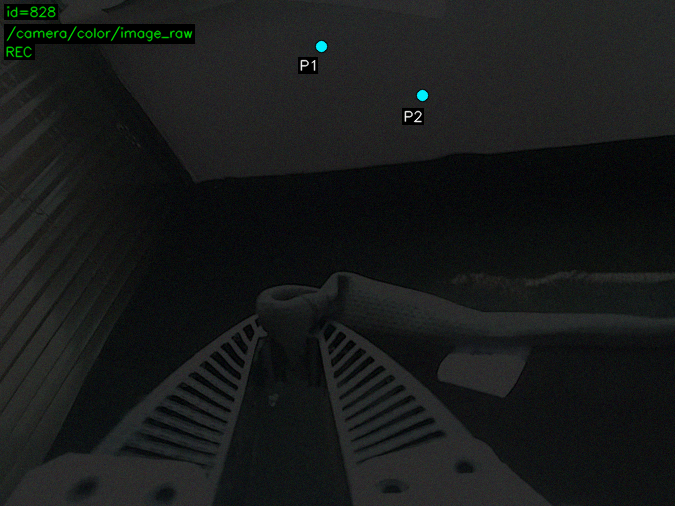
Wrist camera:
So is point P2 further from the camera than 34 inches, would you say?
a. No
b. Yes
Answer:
a
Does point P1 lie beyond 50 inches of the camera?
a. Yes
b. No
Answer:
b
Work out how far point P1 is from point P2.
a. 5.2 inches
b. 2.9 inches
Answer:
a
